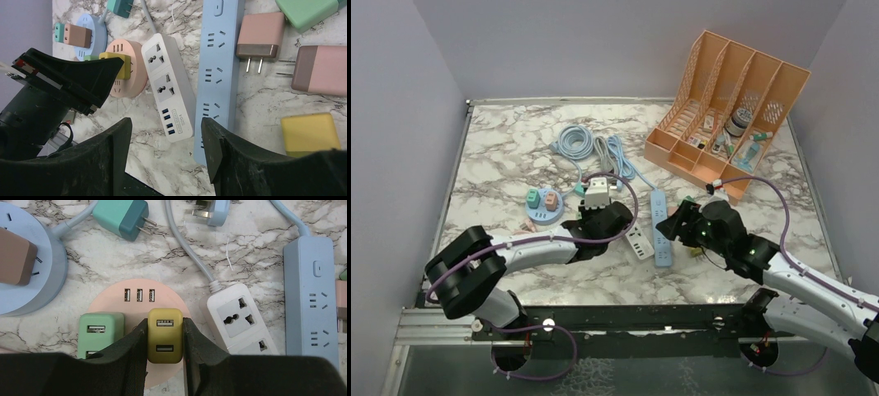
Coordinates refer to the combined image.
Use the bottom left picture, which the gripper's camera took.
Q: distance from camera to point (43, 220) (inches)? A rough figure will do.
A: Around 7 inches.
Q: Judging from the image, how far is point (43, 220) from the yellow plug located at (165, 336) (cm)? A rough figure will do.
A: About 19 centimeters apart.
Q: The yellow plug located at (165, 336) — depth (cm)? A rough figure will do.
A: It's roughly 13 centimeters from the lens.
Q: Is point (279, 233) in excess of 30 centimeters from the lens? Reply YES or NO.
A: NO.
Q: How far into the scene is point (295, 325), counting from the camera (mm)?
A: It's about 193 millimeters away.
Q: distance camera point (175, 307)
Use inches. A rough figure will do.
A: I'd estimate 7 inches.
